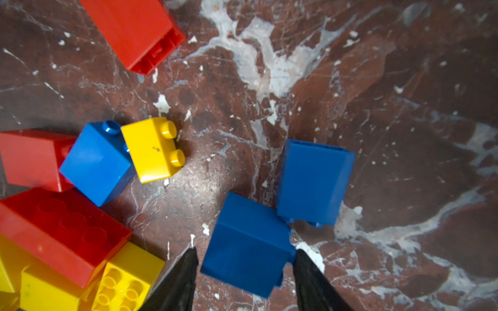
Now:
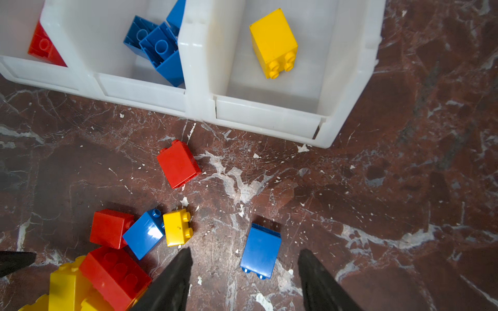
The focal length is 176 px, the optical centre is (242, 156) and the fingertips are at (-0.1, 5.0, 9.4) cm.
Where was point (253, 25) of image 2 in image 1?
out of view
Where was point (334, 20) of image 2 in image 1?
out of view
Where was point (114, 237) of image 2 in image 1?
[47, 173]
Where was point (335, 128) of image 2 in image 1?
out of view
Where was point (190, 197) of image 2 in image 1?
[171, 95]
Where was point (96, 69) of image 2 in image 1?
out of view
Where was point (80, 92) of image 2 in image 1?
out of view
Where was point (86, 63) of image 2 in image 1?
out of view
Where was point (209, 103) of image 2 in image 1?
out of view
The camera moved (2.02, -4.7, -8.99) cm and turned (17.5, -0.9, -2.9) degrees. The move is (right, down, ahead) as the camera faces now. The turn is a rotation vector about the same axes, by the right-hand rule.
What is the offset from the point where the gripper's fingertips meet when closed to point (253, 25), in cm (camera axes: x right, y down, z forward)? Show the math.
Same point in image 1: out of view, so can't triangulate
Estimated depth ≈ 16.4 cm
Right of the camera ≈ 1.0 cm
Down from the camera ≈ -11.5 cm
Offset = (right, down, depth) − fingertips = (1.0, -11.5, 16.4) − (-0.1, 5.0, 9.4) = (1.1, -16.5, 7.0) cm
Would the fingertips close on that exact spot? no
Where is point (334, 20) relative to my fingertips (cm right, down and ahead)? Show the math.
Same point in image 1: out of view, so can't triangulate
Estimated depth ≈ 18.7 cm
Right of the camera ≈ 9.8 cm
Down from the camera ≈ -13.6 cm
Offset = (right, down, depth) − fingertips = (9.8, -13.6, 18.7) − (-0.1, 5.0, 9.4) = (9.9, -18.6, 9.3) cm
Would the fingertips close on that exact spot? no
